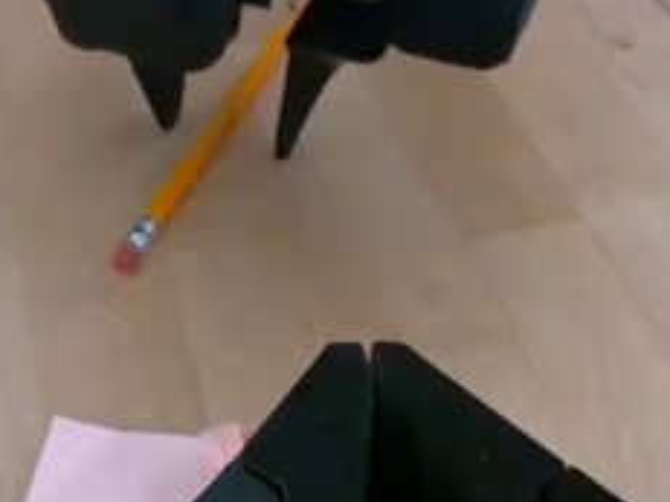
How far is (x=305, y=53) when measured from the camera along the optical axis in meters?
0.29

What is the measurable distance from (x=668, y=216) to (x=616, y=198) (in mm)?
18

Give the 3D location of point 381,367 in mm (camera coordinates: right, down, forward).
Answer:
(4, 12, 99)

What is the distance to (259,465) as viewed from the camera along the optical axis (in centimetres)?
7.4

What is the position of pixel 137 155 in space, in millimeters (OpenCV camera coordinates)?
(-74, -35, 341)

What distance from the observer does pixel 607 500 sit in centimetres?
7.1

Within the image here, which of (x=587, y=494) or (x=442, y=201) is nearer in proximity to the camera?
(x=587, y=494)

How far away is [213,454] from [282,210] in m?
0.10

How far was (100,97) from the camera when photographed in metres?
0.36

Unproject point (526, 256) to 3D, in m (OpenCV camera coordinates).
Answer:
(0.062, 0.002, 0.316)

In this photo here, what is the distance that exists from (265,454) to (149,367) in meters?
0.21

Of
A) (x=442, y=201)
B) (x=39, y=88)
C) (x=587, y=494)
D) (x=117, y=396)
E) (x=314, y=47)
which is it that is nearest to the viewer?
(x=587, y=494)

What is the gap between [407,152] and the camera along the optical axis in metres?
0.35

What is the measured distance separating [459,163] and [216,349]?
118mm

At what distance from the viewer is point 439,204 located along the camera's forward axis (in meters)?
0.33

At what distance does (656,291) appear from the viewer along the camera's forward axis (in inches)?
12.12

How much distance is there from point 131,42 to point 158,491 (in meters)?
0.12

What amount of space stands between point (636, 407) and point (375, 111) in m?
0.15

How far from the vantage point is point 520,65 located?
15.24 inches

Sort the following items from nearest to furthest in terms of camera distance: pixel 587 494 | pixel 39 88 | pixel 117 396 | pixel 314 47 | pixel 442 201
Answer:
pixel 587 494
pixel 117 396
pixel 314 47
pixel 442 201
pixel 39 88

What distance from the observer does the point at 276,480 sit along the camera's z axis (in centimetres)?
7.1

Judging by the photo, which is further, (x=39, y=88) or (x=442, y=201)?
(x=39, y=88)

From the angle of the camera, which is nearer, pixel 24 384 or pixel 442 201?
pixel 24 384
